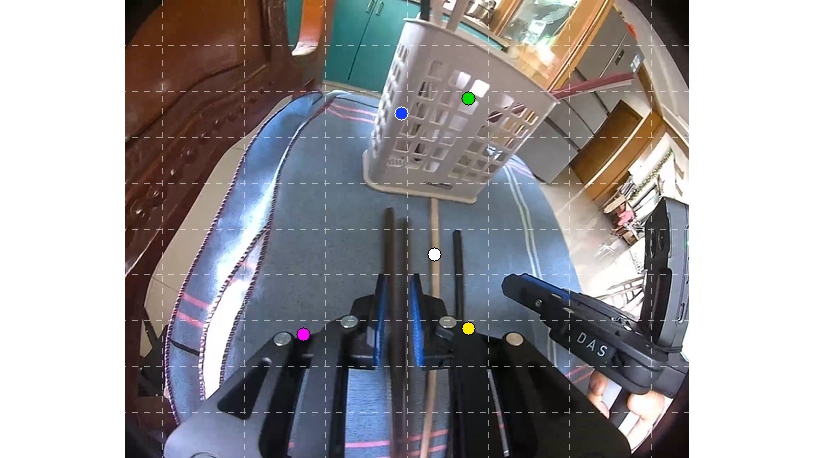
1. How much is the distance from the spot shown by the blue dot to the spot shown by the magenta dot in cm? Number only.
16.2
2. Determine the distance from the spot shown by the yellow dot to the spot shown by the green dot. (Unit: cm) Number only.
14.8
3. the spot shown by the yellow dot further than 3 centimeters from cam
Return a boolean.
True
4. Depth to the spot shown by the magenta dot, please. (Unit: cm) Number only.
11.0
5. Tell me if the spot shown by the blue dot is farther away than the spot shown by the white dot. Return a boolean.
False
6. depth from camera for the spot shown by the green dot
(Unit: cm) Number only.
13.3
